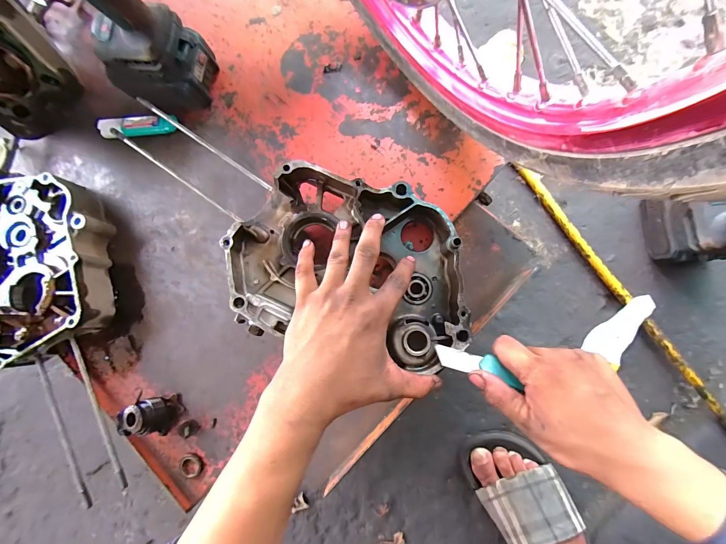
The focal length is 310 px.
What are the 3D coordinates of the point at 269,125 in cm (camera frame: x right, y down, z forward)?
(-11.7, -18.4, 38.3)

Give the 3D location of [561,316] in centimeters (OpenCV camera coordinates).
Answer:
(29.9, 6.7, 46.4)

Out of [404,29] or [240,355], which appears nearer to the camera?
[404,29]

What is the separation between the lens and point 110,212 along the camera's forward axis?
407mm

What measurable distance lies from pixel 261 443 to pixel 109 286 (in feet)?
1.050

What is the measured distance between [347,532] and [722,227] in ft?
2.162

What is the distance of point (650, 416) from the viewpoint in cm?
43.5

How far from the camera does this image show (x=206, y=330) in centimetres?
37.2

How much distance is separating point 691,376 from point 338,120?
1.886 ft

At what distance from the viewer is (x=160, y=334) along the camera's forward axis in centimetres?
38.6

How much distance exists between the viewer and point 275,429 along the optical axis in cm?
21.9

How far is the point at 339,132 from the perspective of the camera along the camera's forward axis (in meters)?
0.370

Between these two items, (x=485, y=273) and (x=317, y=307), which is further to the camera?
(x=485, y=273)

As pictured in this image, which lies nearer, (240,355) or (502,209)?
(240,355)

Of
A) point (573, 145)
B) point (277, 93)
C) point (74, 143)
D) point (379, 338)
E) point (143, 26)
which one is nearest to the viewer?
point (573, 145)

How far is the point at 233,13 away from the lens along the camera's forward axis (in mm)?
409

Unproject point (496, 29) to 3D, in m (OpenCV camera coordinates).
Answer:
(0.230, -0.418, 0.528)

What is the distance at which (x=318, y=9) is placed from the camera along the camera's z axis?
0.393 meters

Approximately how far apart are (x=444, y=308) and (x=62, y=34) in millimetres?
667

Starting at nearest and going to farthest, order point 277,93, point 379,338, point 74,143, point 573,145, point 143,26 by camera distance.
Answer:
1. point 573,145
2. point 379,338
3. point 143,26
4. point 277,93
5. point 74,143

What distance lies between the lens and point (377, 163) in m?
0.362

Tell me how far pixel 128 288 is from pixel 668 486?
1.833 feet

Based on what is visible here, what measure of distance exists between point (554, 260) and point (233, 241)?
1.506 ft
